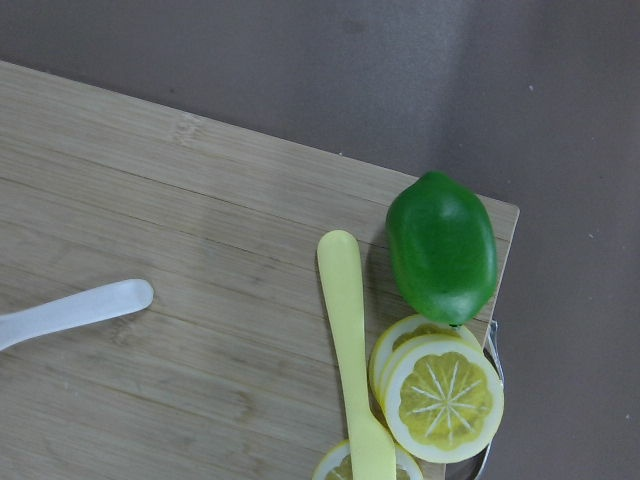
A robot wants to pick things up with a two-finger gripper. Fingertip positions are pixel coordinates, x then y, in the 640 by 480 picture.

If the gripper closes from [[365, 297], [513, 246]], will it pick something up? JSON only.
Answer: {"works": true}

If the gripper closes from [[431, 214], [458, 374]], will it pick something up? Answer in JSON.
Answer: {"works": false, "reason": "finger_hits_object"}

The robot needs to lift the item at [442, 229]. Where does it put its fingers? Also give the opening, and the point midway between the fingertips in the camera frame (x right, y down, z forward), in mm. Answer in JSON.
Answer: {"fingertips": [[366, 262], [500, 239]], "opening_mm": 68, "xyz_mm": [56, 6, 230]}

